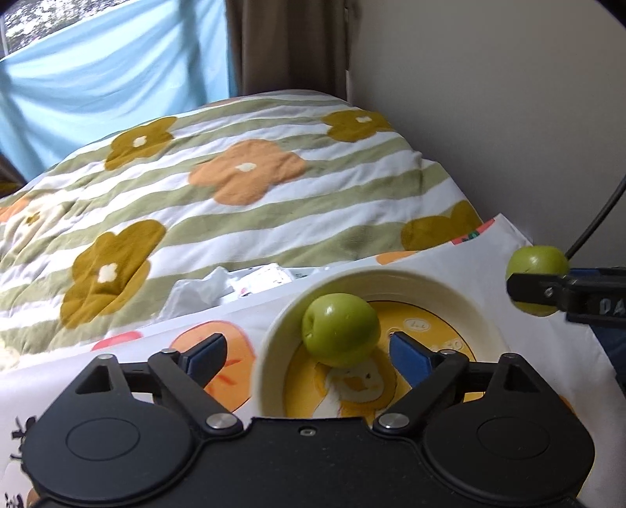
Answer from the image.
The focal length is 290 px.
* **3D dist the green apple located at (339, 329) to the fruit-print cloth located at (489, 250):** 22.6 cm
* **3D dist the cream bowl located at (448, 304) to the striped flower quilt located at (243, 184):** 55.5 cm
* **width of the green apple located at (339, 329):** 5.7 cm
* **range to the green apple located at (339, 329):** 19.1 cm
